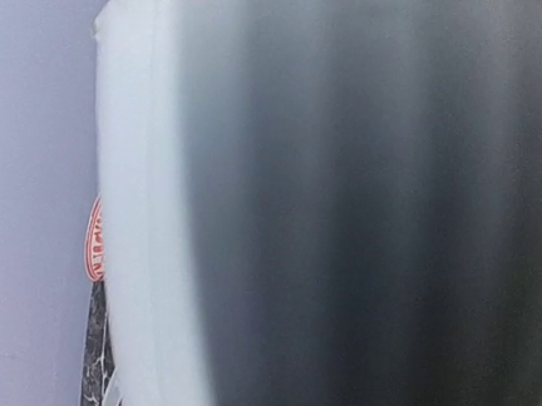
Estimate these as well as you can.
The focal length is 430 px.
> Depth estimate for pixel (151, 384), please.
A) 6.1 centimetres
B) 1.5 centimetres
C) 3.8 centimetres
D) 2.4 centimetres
A) 6.1 centimetres
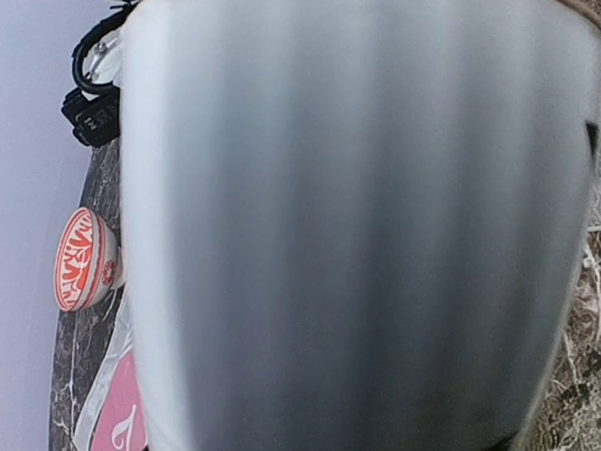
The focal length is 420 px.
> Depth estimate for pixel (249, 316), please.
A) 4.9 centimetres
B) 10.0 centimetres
A) 4.9 centimetres
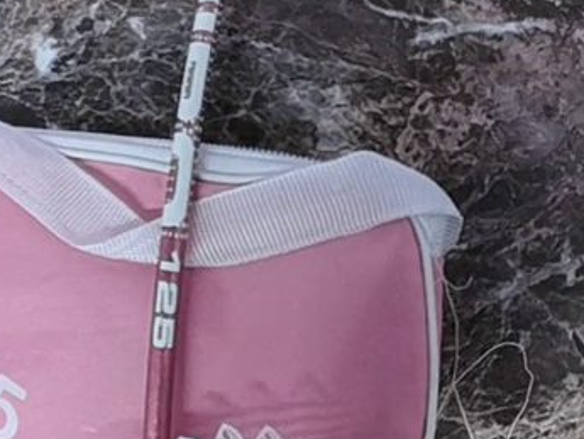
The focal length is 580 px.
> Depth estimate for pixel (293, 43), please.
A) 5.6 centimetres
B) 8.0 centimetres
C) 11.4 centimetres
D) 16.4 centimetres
D) 16.4 centimetres
